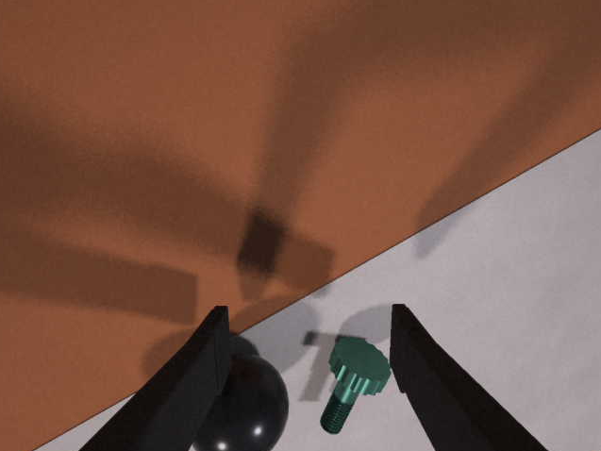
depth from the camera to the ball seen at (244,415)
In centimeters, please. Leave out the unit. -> 12.5
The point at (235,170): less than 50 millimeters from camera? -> Nope
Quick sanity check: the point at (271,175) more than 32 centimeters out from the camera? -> Nope
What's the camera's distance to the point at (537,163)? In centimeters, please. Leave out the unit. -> 15.6
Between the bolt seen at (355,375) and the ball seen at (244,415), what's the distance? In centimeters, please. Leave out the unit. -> 5.0
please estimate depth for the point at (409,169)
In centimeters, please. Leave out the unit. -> 14.3
